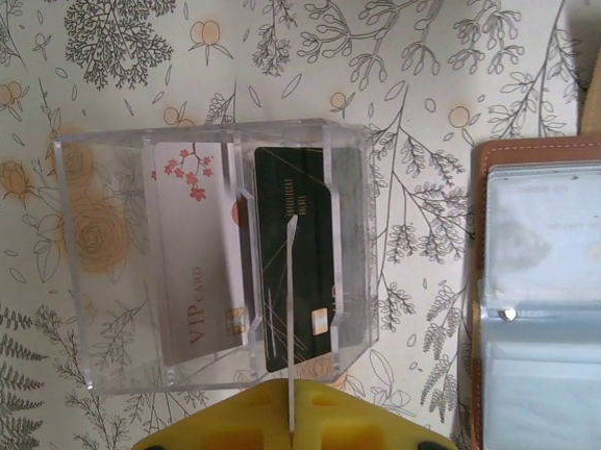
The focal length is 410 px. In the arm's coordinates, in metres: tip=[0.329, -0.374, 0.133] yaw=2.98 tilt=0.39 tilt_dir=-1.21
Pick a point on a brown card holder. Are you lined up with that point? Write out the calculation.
Brown card holder: pixel (517, 151)
Going straight down, the gripper lands at: (329, 307)
Gap right in the image ≈ 0.079 m
Gap up in the image ≈ 0.067 m
Image right, in the arm's axes = (cos(yaw), sin(yaw)) = (cos(2.98), sin(2.98)) = (-0.987, 0.161)
Image up, in the arm's axes = (-sin(yaw), cos(yaw)) = (-0.161, -0.987)
Move = gap right × image right + gap up × image up = 0.079 × (-0.987, 0.161) + 0.067 × (-0.161, -0.987) = (-0.089, -0.053) m
New position = tip + move = (0.329, -0.374) + (-0.089, -0.053) = (0.240, -0.427) m
Length of the move = √((-0.089)² + (-0.053)²) = 0.104 m
Lined up (within 0.02 m)? 0.104 ≥ 0.02, so no
